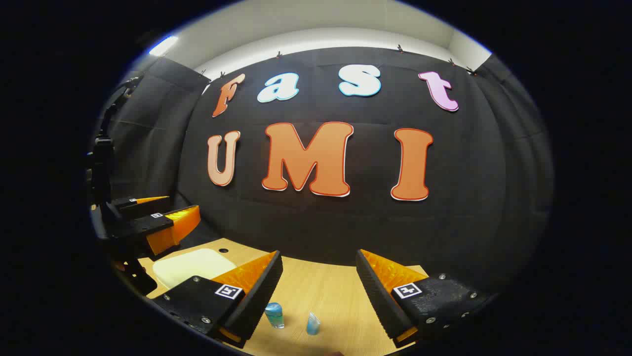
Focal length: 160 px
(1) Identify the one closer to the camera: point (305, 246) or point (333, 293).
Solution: Point (333, 293).
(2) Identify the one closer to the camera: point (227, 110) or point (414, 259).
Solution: Point (414, 259).
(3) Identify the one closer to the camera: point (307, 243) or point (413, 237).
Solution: Point (413, 237).
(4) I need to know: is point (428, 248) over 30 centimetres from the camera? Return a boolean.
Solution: True
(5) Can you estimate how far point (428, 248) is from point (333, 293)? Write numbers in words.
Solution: Forty-four centimetres.
